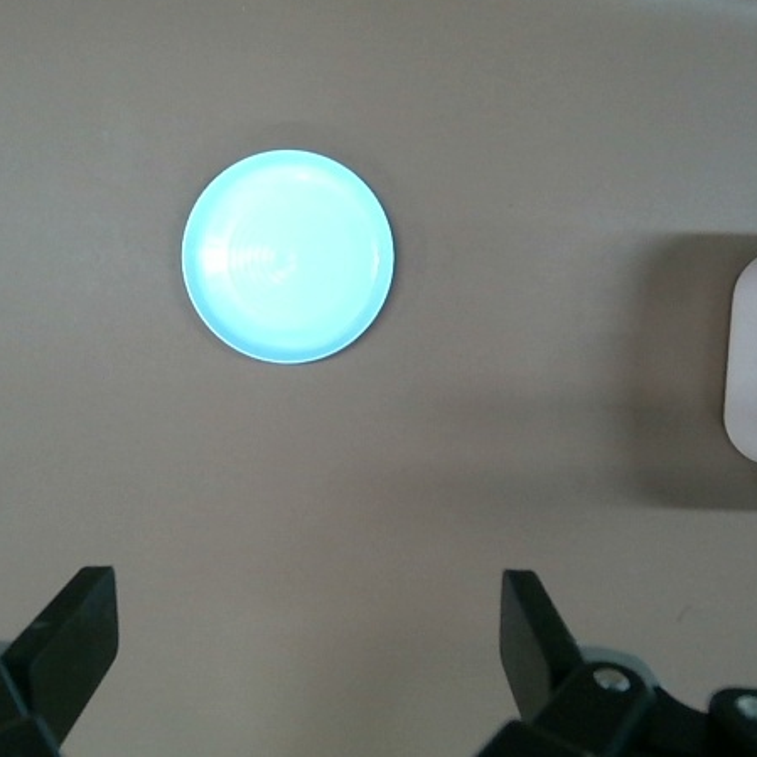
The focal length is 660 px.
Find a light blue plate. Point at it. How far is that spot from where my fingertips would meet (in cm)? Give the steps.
Where the fingertips would meet: pixel (308, 606), depth ≈ 16.4 cm
Light blue plate: pixel (289, 238), depth ≈ 58.0 cm
Forward = object depth - fingertip depth = 58.0 - 16.4 = 41.6 cm
Right of the fingertips ≈ -4.3 cm
Down from the fingertips ≈ -17.0 cm
Distance = √(forward² + right² + down²) = √(41.6² + (-4.3)² + (-17.0)²) = 45.1 cm
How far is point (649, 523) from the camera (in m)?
0.617
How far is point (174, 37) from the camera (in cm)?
57.4
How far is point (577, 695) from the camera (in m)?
0.102
